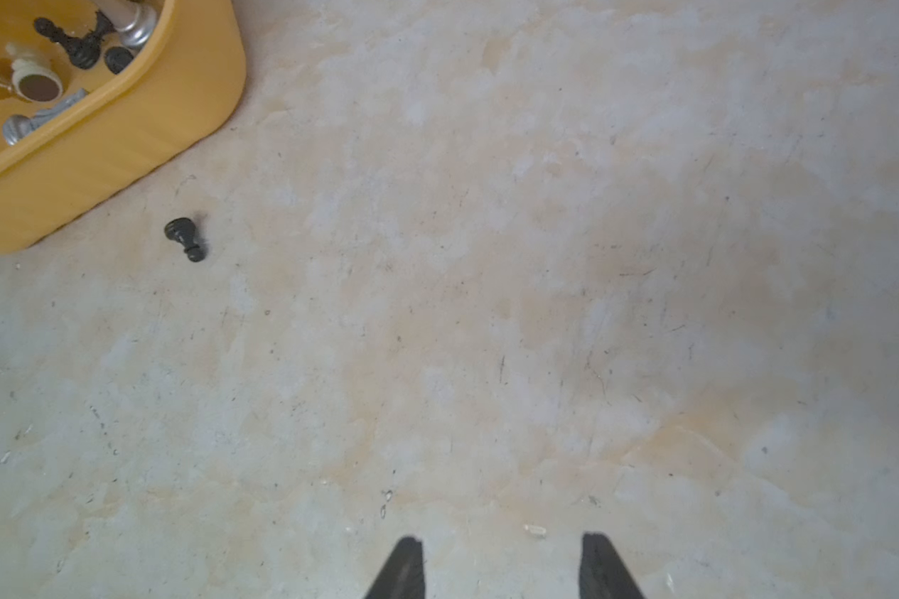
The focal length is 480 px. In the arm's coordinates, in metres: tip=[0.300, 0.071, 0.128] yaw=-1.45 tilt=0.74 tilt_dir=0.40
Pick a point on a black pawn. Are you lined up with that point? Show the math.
Black pawn: pixel (182, 233)
Going straight down, the gripper lands at: (574, 459)
Gap right in the picture ~ -0.219 m
Gap up in the picture ~ 0.106 m
Picture right, in the arm's axes = (cos(yaw), sin(yaw)) = (cos(-1.45), sin(-1.45)) = (0.121, -0.993)
Picture up, in the arm's axes = (-sin(yaw), cos(yaw)) = (0.993, 0.121)
Move = gap right * picture right + gap up * picture up = -0.219 * (0.121, -0.993) + 0.106 * (0.993, 0.121) = (0.079, 0.230) m
Goal = tip + move = (0.300, 0.071) + (0.079, 0.230) = (0.379, 0.301) m
Distance to move = sqrt(0.079**2 + 0.230**2) = 0.243 m
Lined up (within 0.02 m)? 0.243 >= 0.02, so no
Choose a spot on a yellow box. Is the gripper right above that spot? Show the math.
Yellow box: pixel (97, 144)
Going straight down, the gripper lands at: (574, 459)
Gap right in the picture ~ -0.250 m
Gap up in the picture ~ 0.146 m
Picture right, in the arm's axes = (cos(yaw), sin(yaw)) = (cos(-1.45), sin(-1.45)) = (0.121, -0.993)
Picture up, in the arm's axes = (-sin(yaw), cos(yaw)) = (0.993, 0.121)
Move = gap right * picture right + gap up * picture up = -0.250 * (0.121, -0.993) + 0.146 * (0.993, 0.121) = (0.115, 0.266) m
Goal = tip + move = (0.300, 0.071) + (0.115, 0.266) = (0.415, 0.337) m
Distance to move = sqrt(0.115**2 + 0.266**2) = 0.290 m
Lined up (within 0.02 m)? 0.290 >= 0.02, so no
